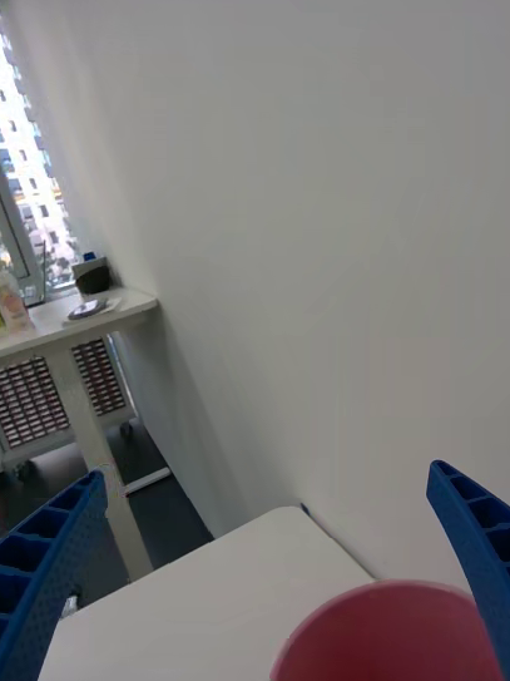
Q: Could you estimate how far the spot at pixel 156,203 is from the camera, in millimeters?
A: 1084 millimeters.
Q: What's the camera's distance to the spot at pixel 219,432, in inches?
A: 48.5 inches.
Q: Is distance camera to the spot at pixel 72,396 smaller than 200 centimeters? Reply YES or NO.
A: YES.
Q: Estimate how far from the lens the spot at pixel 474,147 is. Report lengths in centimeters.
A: 32.1 centimeters.
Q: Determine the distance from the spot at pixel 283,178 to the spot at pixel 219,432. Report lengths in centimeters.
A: 79.6 centimeters.
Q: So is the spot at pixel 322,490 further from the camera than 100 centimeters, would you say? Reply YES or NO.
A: NO.
